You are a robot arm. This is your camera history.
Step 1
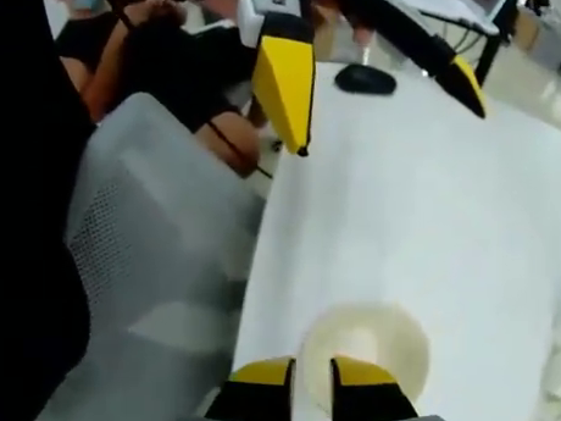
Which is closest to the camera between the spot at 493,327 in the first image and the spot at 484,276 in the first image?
the spot at 493,327 in the first image
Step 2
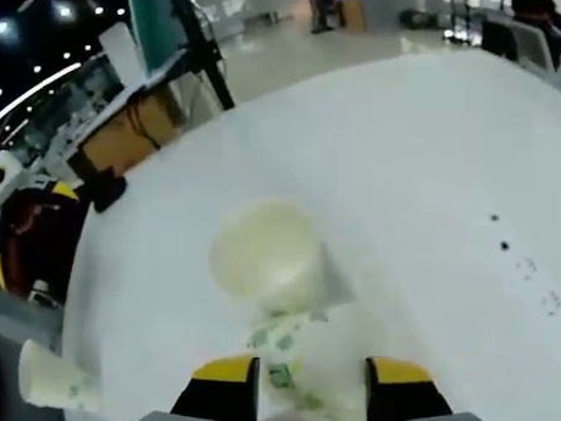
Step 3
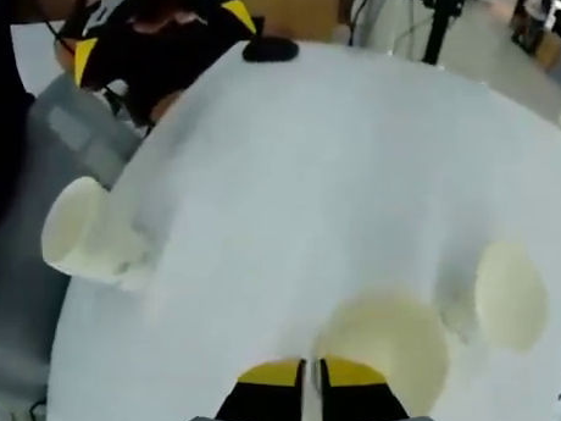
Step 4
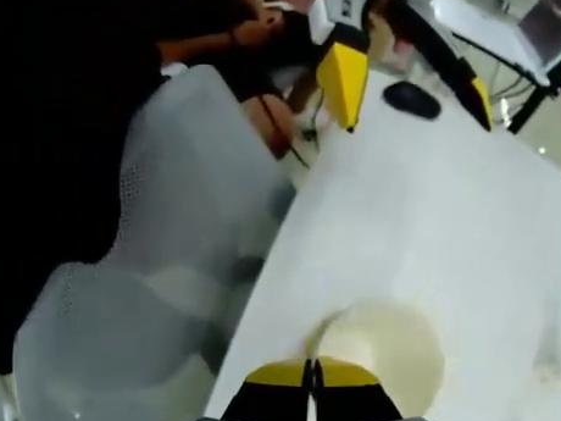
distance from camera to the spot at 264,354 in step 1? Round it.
8 inches
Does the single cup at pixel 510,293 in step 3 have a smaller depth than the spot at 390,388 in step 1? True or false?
false
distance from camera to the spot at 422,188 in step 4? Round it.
12 inches
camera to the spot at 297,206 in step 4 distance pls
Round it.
12 inches
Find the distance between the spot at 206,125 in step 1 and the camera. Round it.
23 inches
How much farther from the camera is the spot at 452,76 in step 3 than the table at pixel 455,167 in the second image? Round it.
4 inches
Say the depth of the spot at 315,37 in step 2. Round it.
170 inches
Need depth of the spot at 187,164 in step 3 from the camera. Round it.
11 inches
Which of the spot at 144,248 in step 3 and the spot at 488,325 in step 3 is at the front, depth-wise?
the spot at 488,325 in step 3
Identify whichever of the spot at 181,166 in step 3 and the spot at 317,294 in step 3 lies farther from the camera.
the spot at 181,166 in step 3
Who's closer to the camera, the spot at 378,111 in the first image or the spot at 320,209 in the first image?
the spot at 320,209 in the first image
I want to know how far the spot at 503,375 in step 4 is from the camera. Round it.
7 inches
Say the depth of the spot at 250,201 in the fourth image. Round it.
11 inches
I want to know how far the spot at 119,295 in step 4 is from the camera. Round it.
7 inches
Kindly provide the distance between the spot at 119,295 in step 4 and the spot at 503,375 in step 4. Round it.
17 inches
